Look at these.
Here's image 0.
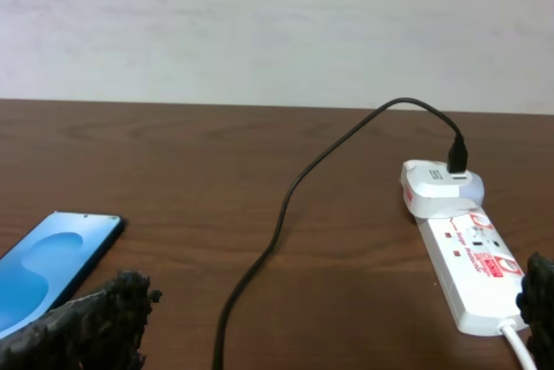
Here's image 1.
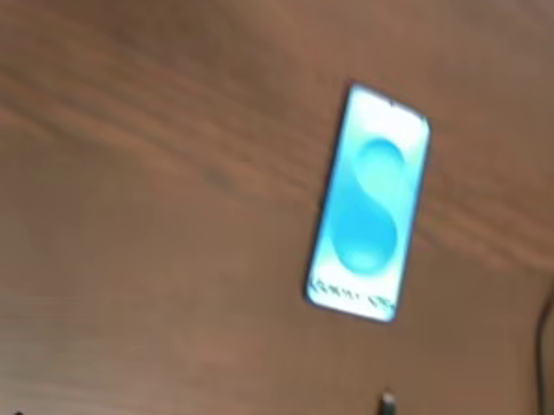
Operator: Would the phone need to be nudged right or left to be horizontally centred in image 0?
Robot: right
